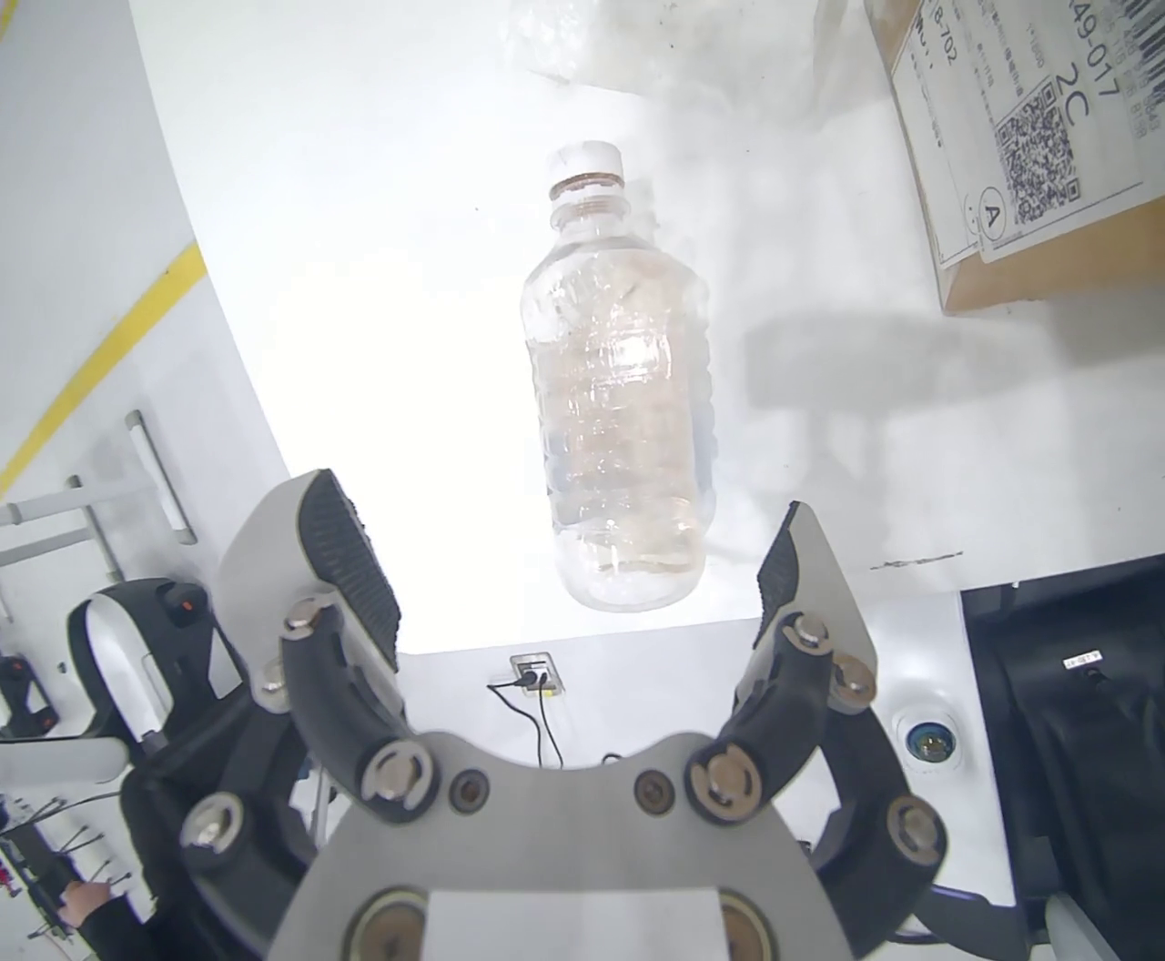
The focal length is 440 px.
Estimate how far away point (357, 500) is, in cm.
29.6
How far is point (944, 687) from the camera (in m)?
0.433
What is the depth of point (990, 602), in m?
0.483
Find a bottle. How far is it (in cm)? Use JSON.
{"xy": [621, 400], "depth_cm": 15.8}
